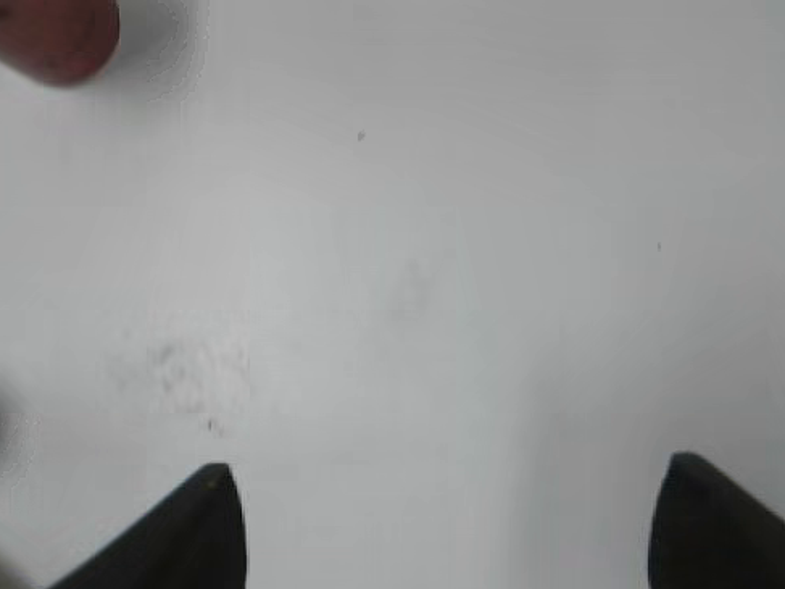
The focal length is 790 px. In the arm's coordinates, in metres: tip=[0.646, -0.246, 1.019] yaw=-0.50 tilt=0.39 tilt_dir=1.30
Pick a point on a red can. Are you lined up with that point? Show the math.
Red can: at (60, 41)
Going straight down, the gripper lands at: (492, 385)
Gap right in the image ≈ -0.181 m
Gap up in the image ≈ 0.150 m
Image right, in the arm's axes = (cos(yaw), sin(yaw)) = (cos(-0.50), sin(-0.50)) = (0.878, -0.479)
Image up, in the arm's axes = (-sin(yaw), cos(yaw)) = (0.479, 0.878)
Move = gap right * image right + gap up * image up = -0.181 * (0.878, -0.479) + 0.150 * (0.479, 0.878) = (-0.087, 0.218) m
Target = tip + move = (0.646, -0.246) + (-0.087, 0.218) = (0.559, -0.028) m
Length of the move = sqrt((-0.087)^2 + 0.218^2) = 0.235 m
Lined up (within 0.02 m)? 0.235 >= 0.02, so no
